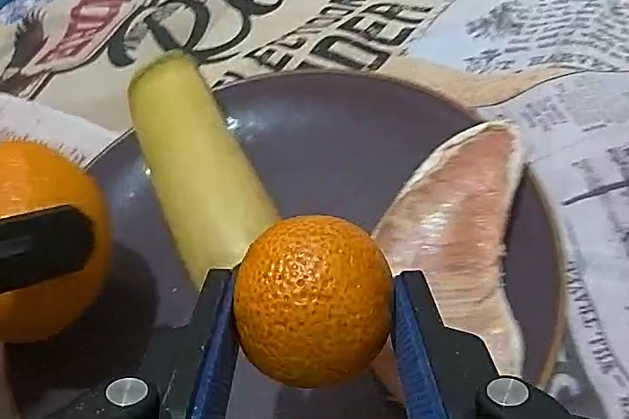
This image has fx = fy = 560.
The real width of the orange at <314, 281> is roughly 31 millimetres.
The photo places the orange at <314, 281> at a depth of 102 millimetres.
